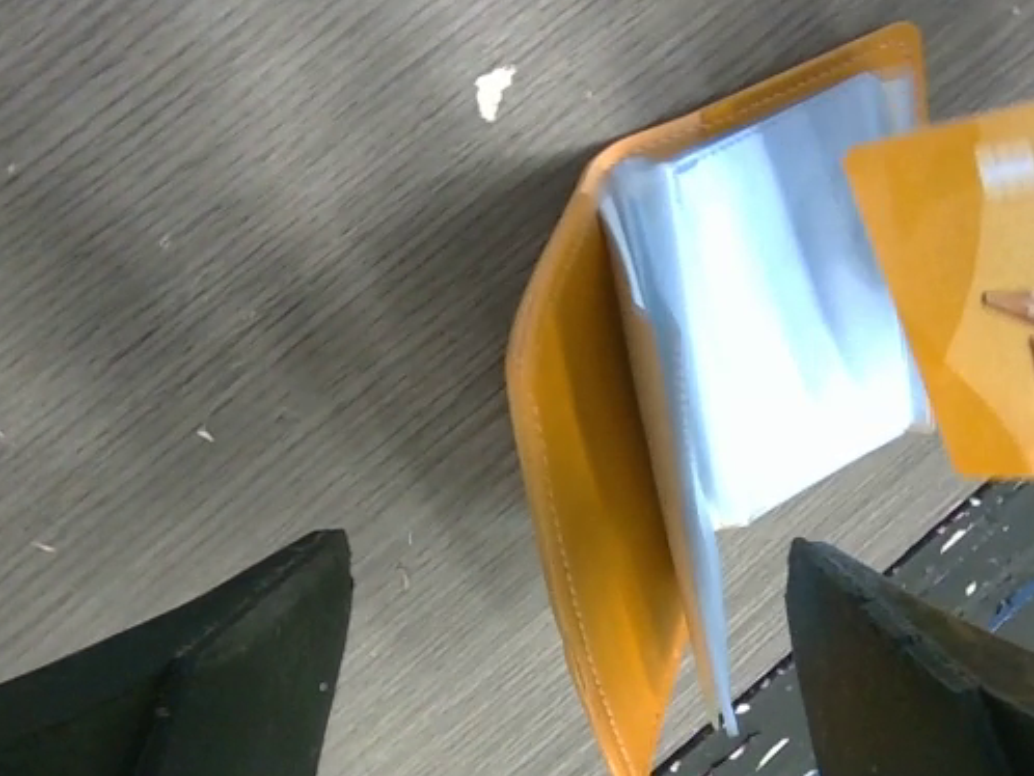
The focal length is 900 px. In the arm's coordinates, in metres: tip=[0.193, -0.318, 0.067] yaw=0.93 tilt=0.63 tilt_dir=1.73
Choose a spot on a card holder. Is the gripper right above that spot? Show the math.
Card holder: pixel (609, 559)
Spot straight below the gripper: (561, 552)
Offset right in the picture ≈ 0.007 m
Offset up in the picture ≈ -0.002 m
Picture right, in the arm's axes = (cos(yaw), sin(yaw)) = (cos(0.93), sin(0.93)) = (0.598, 0.802)
Picture up, in the arm's axes = (-sin(yaw), cos(yaw)) = (-0.802, 0.598)
Move = offset right * picture right + offset up * picture up = 0.007 * (0.598, 0.802) + (-0.002) * (-0.802, 0.598) = (0.006, 0.004) m
New position = tip + move = (0.193, -0.318) + (0.006, 0.004) = (0.199, -0.314) m
Length of the move = sqrt(0.006^2 + 0.004^2) = 0.007 m
Lined up (within 0.02 m)? 0.007 < 0.02, so yes
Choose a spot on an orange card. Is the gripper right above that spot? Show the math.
Orange card: pixel (1018, 202)
Spot straight below the gripper: (561, 552)
Offset right in the picture ≈ 0.074 m
Offset up in the picture ≈ 0.054 m
Picture right, in the arm's axes = (cos(yaw), sin(yaw)) = (cos(0.93), sin(0.93)) = (0.598, 0.802)
Picture up, in the arm's axes = (-sin(yaw), cos(yaw)) = (-0.802, 0.598)
Move = offset right * picture right + offset up * picture up = 0.074 * (0.598, 0.802) + 0.054 * (-0.802, 0.598) = (0.001, 0.092) m
New position = tip + move = (0.193, -0.318) + (0.001, 0.092) = (0.194, -0.226) m
Length of the move = sqrt(0.001^2 + 0.092^2) = 0.092 m
Lined up (within 0.02 m)? 0.092 >= 0.02, so no
